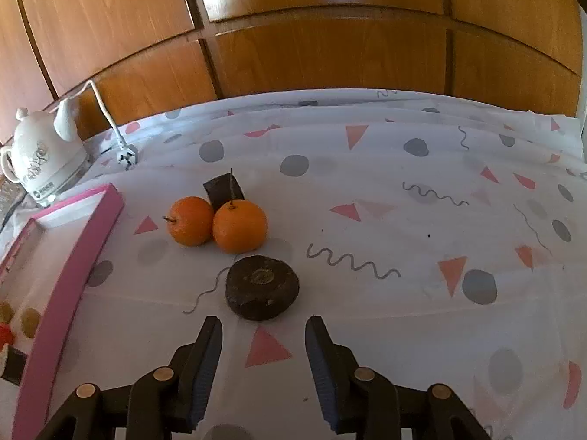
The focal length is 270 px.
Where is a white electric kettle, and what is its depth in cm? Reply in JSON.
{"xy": [48, 157], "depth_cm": 32.7}
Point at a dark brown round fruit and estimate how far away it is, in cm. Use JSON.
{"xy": [262, 286], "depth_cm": 14.9}
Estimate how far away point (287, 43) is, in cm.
30.7
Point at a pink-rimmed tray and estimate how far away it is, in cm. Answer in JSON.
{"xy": [46, 267], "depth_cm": 23.4}
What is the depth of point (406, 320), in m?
0.14
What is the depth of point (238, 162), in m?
0.28
